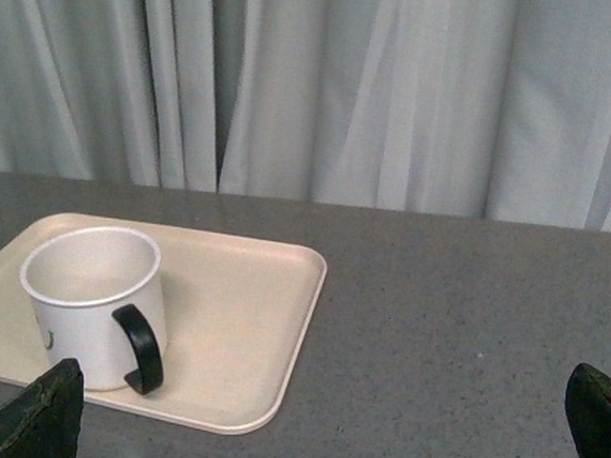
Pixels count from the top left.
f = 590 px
remaining end effector advance to the mug ... 0.23 m
lateral correction for the plate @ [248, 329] ... left 0.03 m
the mug lateral position vs fingertips ... left 0.13 m
gap fingertips the handle ... 0.29 m
the plate forward separation from the gripper tips along the approach axis ... 0.30 m
